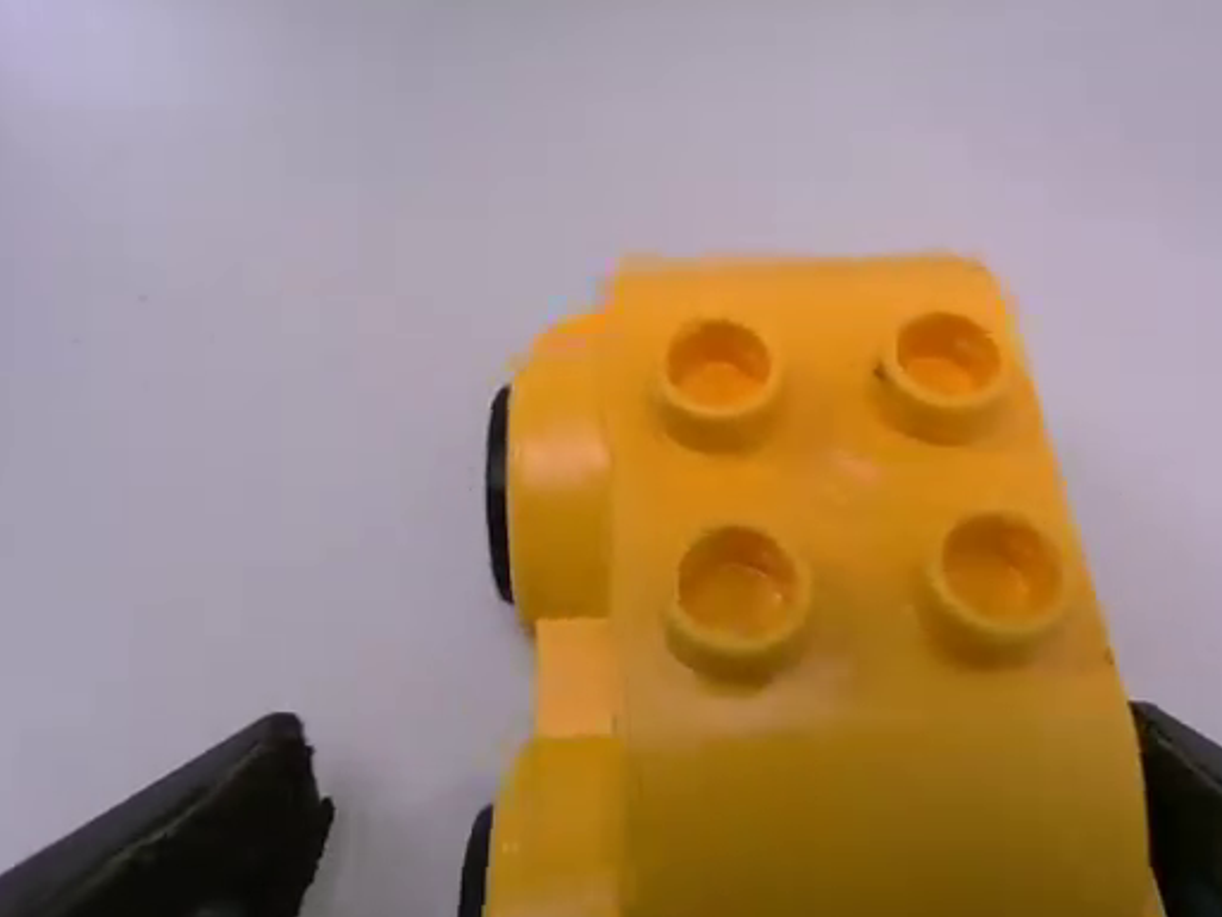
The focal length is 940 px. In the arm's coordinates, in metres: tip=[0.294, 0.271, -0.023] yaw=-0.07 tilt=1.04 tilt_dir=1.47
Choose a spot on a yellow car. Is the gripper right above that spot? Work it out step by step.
Yellow car: at (865, 813)
Spot straight below the gripper: (710, 763)
Error right in the picture ≈ 0.010 m
Error up in the picture ≈ -0.010 m
Picture right, in the arm's axes = (cos(yaw), sin(yaw)) = (cos(-0.07), sin(-0.07)) = (0.998, -0.070)
Picture up, in the arm's axes = (-sin(yaw), cos(yaw)) = (0.070, 0.998)
Move = error right * picture right + error up * picture up = 0.010 * (0.998, -0.070) + (-0.010) * (0.070, 0.998) = (0.009, -0.011) m
New position = tip + move = (0.294, 0.271) + (0.009, -0.011) = (0.303, 0.260) m
Distance to move = sqrt(0.009^2 + (-0.011)^2) = 0.014 m
Lined up (within 0.02 m)? 0.014 < 0.02, so yes
